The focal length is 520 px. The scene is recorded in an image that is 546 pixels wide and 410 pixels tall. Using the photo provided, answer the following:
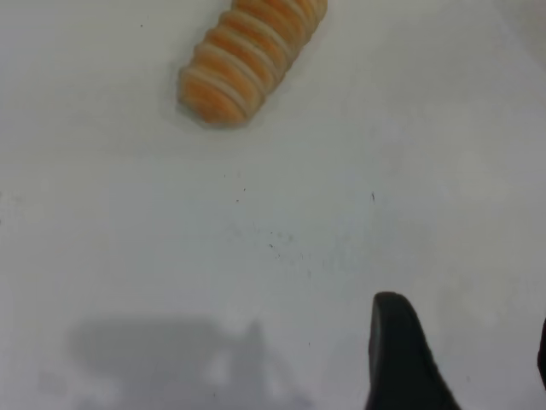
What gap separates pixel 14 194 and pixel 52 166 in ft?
0.10

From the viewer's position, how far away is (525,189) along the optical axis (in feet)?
1.44

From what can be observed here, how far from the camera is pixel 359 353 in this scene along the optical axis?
0.322 feet

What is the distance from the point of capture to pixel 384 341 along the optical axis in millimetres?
102

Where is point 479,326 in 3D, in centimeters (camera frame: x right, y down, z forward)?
(15.3, 8.9, 40.4)

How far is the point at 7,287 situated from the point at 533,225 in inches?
15.68

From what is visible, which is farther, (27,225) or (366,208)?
(366,208)

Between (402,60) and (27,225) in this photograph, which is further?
(402,60)

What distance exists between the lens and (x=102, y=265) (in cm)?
36.1

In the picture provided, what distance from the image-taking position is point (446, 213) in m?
0.42

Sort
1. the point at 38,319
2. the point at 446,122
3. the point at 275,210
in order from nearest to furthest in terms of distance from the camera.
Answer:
1. the point at 38,319
2. the point at 275,210
3. the point at 446,122

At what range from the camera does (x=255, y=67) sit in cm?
37.6

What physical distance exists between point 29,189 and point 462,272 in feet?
1.07

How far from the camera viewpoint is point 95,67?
39.2 centimetres

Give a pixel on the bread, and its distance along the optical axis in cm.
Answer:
(248, 60), 37.5 cm

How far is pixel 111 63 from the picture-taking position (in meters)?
0.40

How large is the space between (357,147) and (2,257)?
10.55 inches

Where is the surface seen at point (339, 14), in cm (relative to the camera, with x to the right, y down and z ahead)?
(5.1, -16.6, 44.3)
